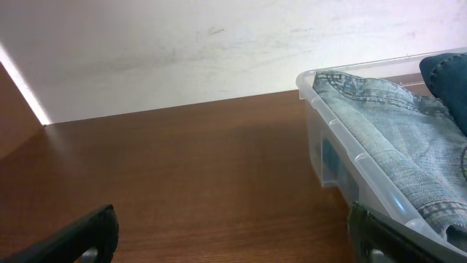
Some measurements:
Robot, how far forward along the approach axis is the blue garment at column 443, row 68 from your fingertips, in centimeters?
21.1 cm

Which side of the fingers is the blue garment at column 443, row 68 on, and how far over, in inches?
9.7 in to the right

